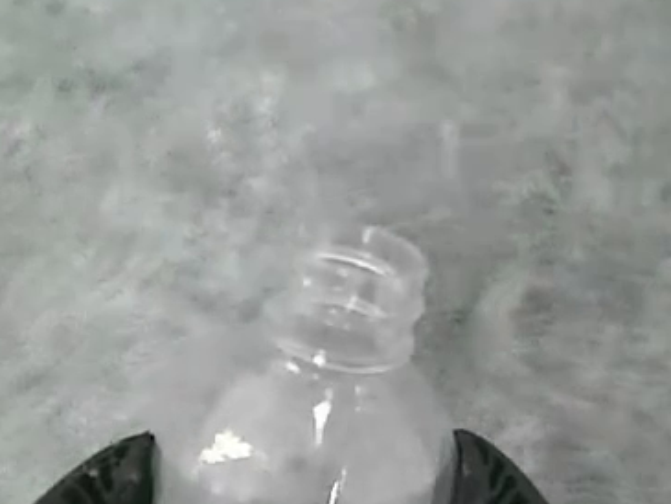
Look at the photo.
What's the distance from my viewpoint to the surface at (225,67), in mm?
About 161 mm from the camera.
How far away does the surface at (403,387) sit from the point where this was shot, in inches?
Depth: 5.8 in.
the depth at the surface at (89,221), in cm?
15.8 cm.
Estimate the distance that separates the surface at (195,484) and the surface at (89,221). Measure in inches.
Around 2.2 in.
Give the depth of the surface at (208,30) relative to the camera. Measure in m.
Looks like 0.161 m.
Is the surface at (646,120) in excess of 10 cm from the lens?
yes
